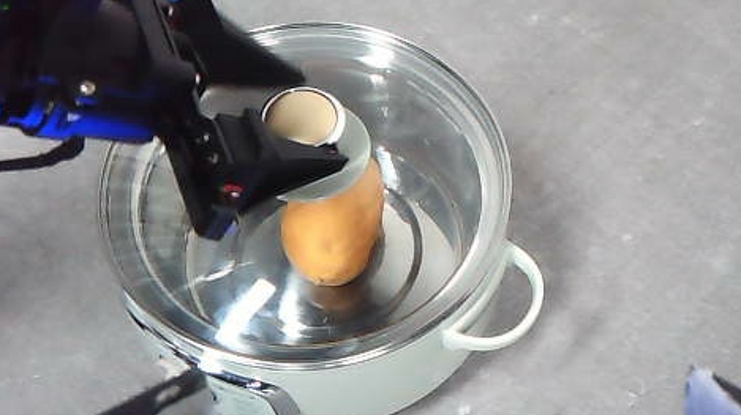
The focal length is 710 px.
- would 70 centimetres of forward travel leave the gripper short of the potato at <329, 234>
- no
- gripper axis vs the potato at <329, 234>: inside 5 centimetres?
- no
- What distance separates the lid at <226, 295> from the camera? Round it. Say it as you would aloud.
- forty-eight centimetres
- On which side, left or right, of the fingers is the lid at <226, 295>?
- left
